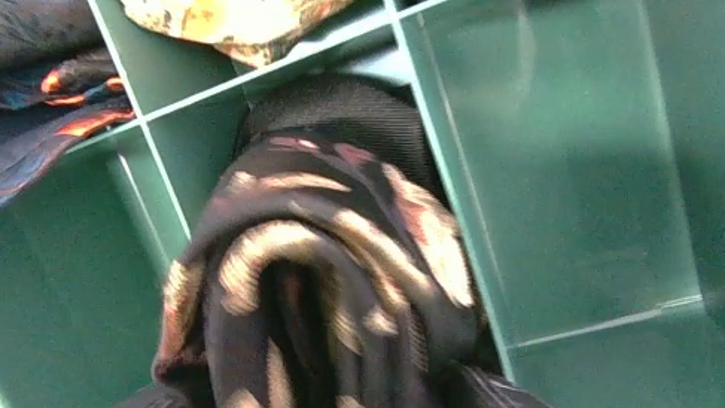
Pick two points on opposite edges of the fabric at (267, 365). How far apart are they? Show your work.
Physical span ≈ 5.5 cm
Edges: (157, 349), (436, 390)
Span in pixels = √((436 - 157)² + (390 - 349)²) = 282 px
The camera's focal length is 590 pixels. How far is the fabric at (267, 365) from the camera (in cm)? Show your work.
Distance = focal length · physical span / span in pixels = 590 · 5.5 / 282 = 11.5 cm
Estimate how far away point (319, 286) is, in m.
0.11
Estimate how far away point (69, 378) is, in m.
0.16
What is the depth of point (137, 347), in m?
0.19
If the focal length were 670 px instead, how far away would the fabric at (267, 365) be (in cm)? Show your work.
Distance = focal length · physical span / span in pixels = 670 · 5.5 / 282 = 13.1 cm
